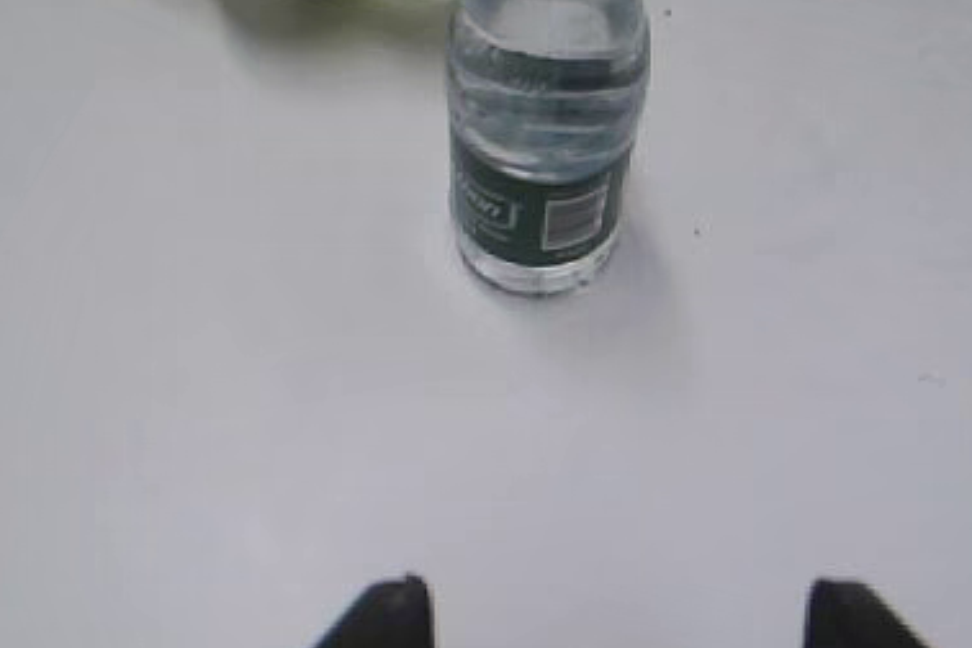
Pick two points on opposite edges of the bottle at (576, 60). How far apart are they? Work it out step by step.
Physical size ~ 5.4 cm
Opposite edges: (448, 60), (649, 60)
Size in the image = 649 - 448 = 201 px
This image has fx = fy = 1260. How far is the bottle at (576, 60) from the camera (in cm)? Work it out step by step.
Depth = focal length * physical size / size in the image = 1260 * 5.4 / 201 = 33.9 cm
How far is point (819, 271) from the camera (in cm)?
45.1
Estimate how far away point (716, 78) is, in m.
0.487
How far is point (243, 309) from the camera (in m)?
0.426
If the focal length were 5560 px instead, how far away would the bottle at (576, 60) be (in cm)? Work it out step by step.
Depth = focal length * physical size / size in the image = 5560 * 5.4 / 201 = 149.4 cm
